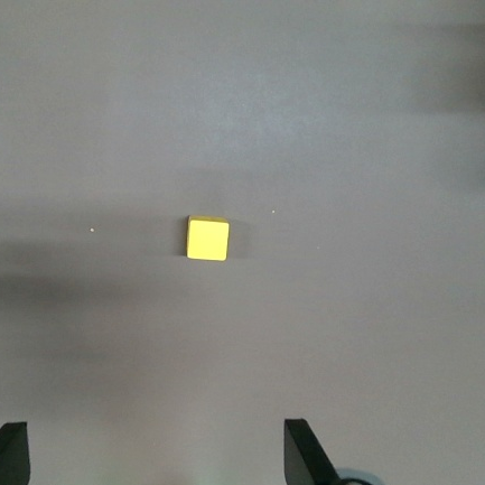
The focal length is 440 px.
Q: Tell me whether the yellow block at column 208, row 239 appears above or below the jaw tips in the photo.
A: Above.
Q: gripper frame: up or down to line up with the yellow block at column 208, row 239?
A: Up.
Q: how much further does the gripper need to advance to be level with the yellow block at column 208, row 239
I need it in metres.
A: 0.396 metres.
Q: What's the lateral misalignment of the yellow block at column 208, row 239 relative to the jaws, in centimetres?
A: Right 4.5 centimetres.
